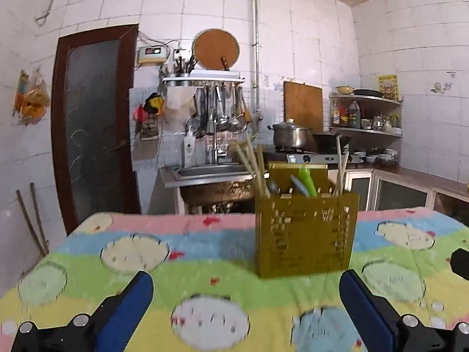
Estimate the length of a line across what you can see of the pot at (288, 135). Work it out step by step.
Physical size ~ 23.3 cm
Opposite edges: (273, 132), (308, 134)
Size in pixels = sqrt((308 - 273)**2 + (134 - 132)**2) = 35 px
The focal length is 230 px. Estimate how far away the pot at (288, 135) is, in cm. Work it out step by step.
Depth = focal length * physical size / size in pixels = 230 * 23.3 / 35 = 153.1 cm
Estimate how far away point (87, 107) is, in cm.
117.9
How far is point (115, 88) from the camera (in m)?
1.220
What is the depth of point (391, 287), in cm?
27.7
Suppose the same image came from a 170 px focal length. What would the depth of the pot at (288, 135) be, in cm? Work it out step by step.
Depth = focal length * physical size / size in pixels = 170 * 23.3 / 35 = 113.2 cm
